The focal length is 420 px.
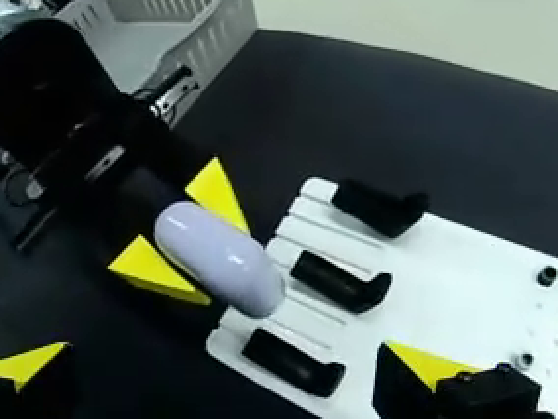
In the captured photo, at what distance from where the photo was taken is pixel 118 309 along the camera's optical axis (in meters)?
0.309

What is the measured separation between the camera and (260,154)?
367 mm

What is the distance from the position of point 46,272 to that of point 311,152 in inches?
10.73

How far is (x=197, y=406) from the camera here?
9.94 inches

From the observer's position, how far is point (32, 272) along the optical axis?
1.164ft

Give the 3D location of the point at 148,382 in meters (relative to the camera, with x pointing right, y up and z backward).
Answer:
(-0.091, -0.124, -0.269)

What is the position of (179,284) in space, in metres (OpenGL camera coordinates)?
(-0.037, -0.028, -0.153)

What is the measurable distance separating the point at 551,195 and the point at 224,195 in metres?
0.254

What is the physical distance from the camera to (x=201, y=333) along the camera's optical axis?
283 millimetres

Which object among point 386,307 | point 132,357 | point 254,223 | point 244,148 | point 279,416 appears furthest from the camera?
point 244,148

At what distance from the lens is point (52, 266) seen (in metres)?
0.353

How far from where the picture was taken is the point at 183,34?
37.5cm

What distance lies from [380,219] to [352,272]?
0.133ft

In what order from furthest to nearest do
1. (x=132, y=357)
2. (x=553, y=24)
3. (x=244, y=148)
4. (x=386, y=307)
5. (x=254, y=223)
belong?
(x=553, y=24), (x=244, y=148), (x=254, y=223), (x=132, y=357), (x=386, y=307)

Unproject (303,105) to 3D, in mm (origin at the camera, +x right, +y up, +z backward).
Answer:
(24, 99, -390)

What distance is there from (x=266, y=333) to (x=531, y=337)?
17.1 centimetres

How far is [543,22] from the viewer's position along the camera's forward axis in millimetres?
1551

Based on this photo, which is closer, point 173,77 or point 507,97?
point 173,77

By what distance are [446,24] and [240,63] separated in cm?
163.8

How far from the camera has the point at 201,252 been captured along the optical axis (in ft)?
0.451

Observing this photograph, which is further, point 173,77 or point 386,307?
point 386,307

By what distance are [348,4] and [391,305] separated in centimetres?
204.0

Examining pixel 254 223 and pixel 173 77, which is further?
pixel 254 223
